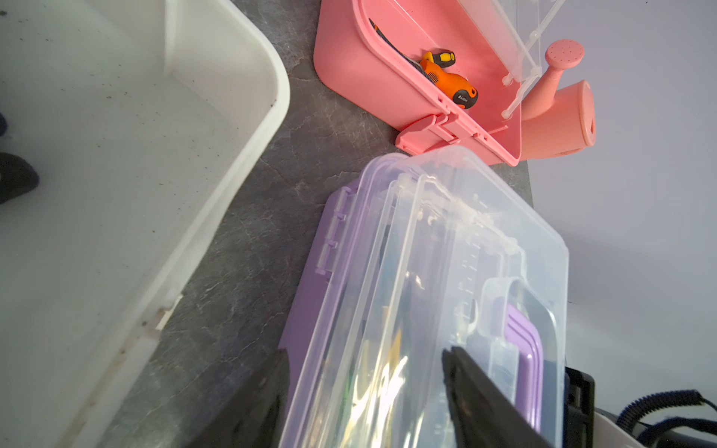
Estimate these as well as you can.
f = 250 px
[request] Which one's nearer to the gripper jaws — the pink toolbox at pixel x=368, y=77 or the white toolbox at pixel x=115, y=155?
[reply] the white toolbox
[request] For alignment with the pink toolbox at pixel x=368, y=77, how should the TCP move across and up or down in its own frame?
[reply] 0.006 m right, then 0.093 m up
